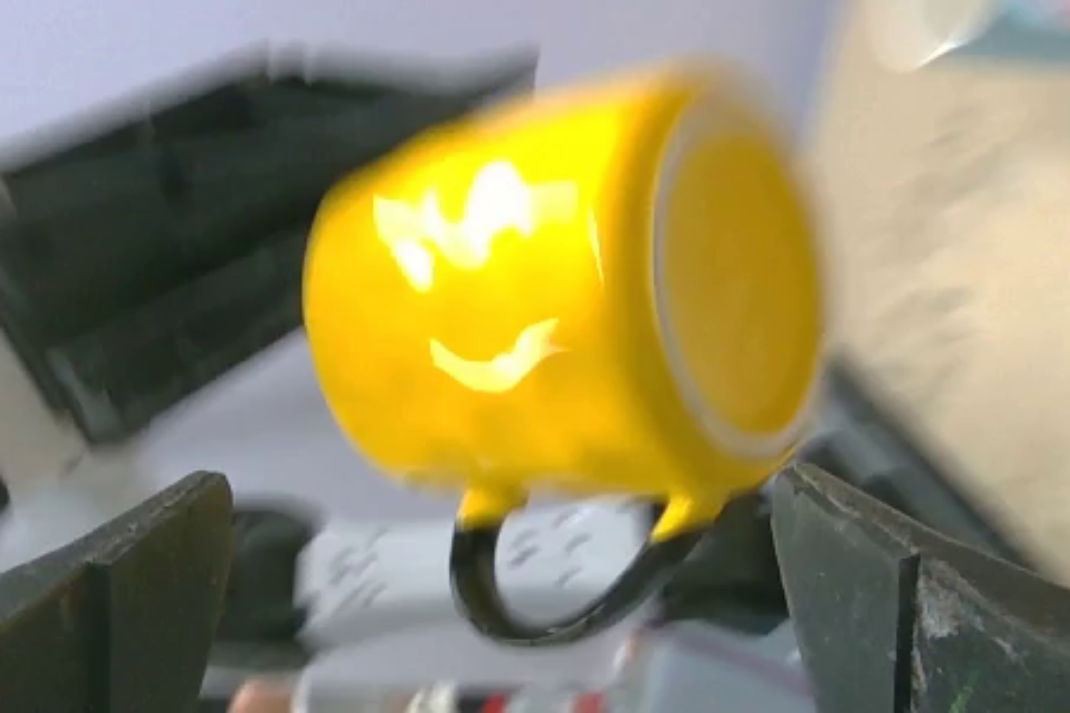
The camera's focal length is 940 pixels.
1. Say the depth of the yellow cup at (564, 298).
Around 6.4 inches
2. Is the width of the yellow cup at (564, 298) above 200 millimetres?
Nope
